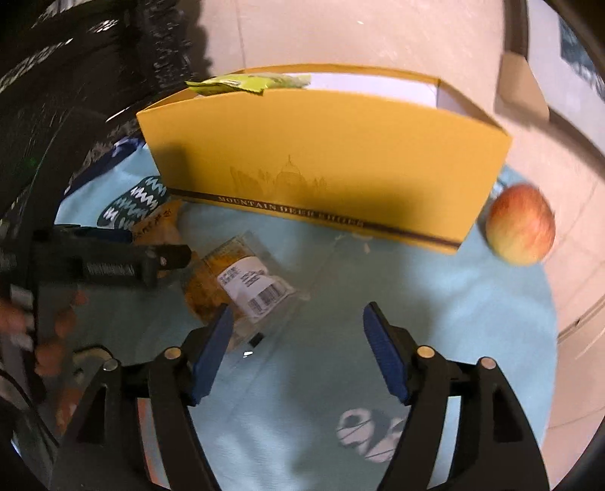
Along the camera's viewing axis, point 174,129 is 17.3 centimetres out.
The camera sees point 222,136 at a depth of 16.5 centimetres.
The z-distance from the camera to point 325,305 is 16.1 centimetres.
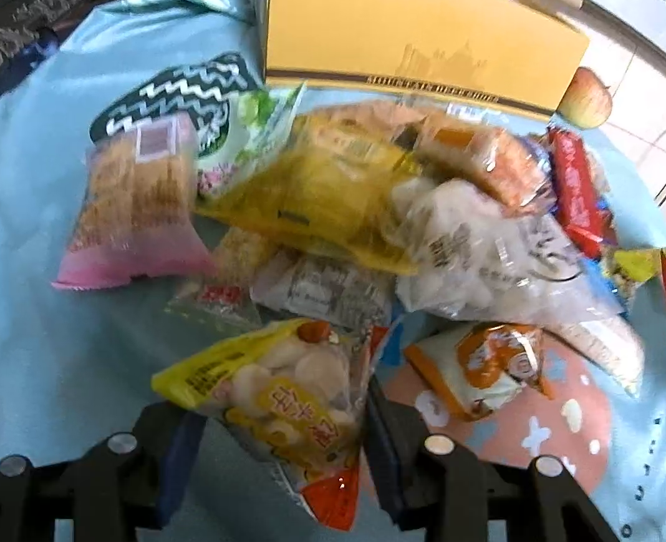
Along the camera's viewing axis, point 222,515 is 12.0 centimetres out.
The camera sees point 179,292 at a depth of 16.7 centimetres.
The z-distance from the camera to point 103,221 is 15.6 centimetres.
